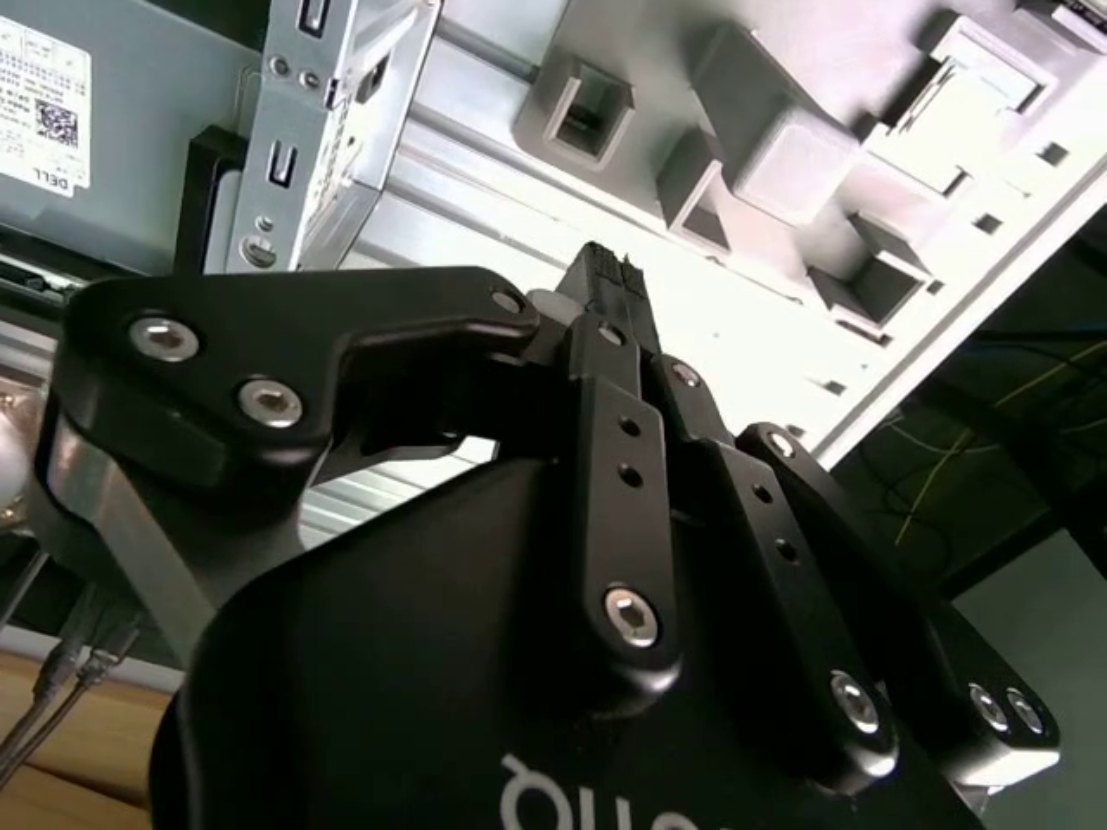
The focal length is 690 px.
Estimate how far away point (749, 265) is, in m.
0.368
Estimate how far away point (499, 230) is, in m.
0.362
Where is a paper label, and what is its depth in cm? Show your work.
Position in the image: (44, 73)
Endpoints: (45, 37), (45, 189)
Size in pixels = 189 − 37 = 152 px
Real size ≈ 4.1 cm
Distance from the camera = focal length × real size / size in pixels = 690 × 4.1 / 152 = 18.6 cm
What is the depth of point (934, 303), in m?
0.383
